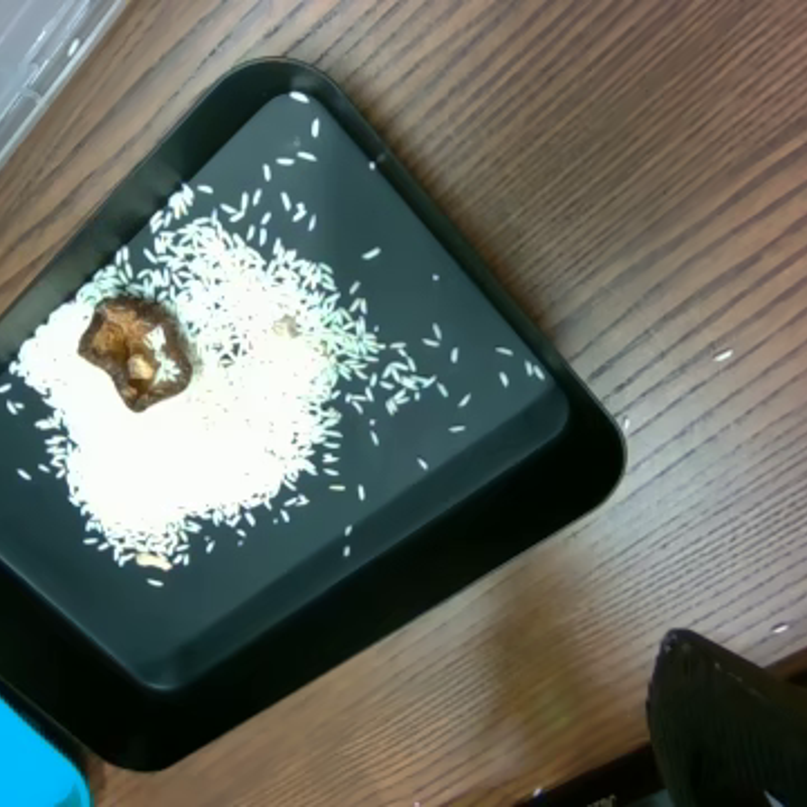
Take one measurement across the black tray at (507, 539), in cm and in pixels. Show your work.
Actual size ~ 19.8 cm
Edge pixels: (45, 272), (409, 621)
Size in pixels = sqrt((409 - 45)**2 + (621 - 272)**2) = 504 px
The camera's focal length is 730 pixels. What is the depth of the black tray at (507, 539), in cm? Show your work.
Distance from the camera = focal length * actual size / size in pixels = 730 * 19.8 / 504 = 28.7 cm
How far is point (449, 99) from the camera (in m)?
0.243
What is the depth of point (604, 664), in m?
0.327
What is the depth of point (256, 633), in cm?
34.1
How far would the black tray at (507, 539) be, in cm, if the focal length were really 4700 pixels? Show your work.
Distance from the camera = focal length * actual size / size in pixels = 4700 * 19.8 / 504 = 184.6 cm
